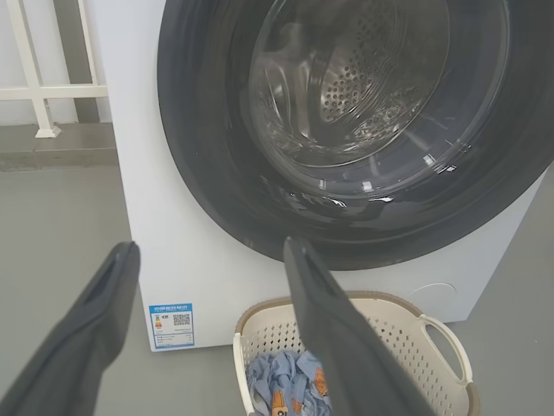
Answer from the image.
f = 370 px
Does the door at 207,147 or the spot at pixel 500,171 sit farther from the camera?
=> spot at pixel 500,171
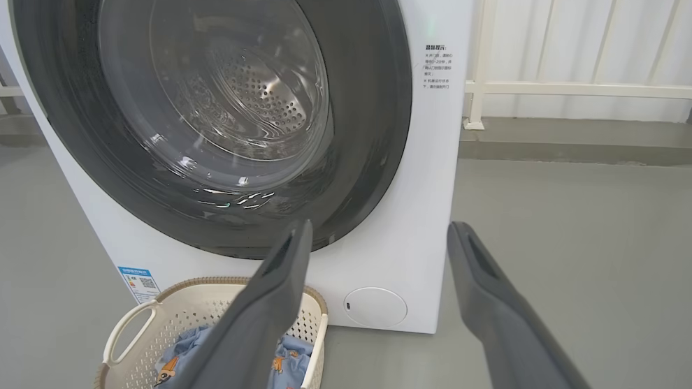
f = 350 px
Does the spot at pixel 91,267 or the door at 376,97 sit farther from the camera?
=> spot at pixel 91,267
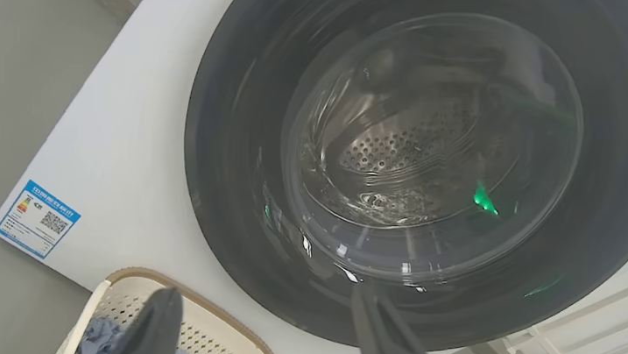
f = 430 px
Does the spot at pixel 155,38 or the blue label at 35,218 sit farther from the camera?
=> blue label at 35,218
